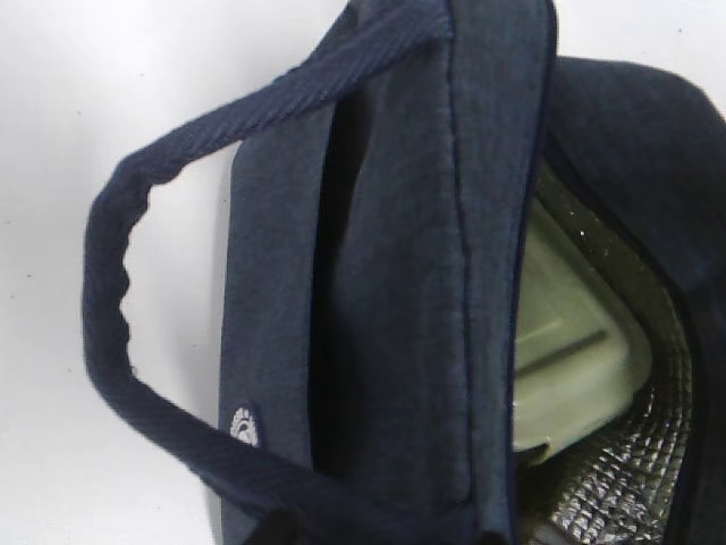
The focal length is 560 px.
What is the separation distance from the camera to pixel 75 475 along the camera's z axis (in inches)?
10.52

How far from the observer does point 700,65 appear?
0.451 meters

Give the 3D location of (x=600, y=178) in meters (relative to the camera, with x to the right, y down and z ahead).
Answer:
(0.082, -0.026, 0.193)

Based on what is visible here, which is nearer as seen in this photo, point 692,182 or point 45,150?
point 692,182

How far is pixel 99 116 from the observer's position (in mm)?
308

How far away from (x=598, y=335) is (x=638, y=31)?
1.000ft

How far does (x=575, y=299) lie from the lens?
247 millimetres

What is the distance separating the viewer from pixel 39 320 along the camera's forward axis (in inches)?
10.90

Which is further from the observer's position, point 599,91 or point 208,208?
point 208,208

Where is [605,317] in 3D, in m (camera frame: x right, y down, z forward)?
(0.106, 0.028, 0.247)

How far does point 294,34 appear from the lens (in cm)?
34.5

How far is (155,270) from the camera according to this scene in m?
0.298

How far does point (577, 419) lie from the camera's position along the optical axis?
23.2cm

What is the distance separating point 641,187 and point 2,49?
32.0 cm

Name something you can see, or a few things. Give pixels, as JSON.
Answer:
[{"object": "small white emblem", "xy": [242, 427]}]

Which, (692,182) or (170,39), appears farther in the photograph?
(170,39)

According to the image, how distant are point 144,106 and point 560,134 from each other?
9.11 inches

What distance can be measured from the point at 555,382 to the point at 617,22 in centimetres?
32.6
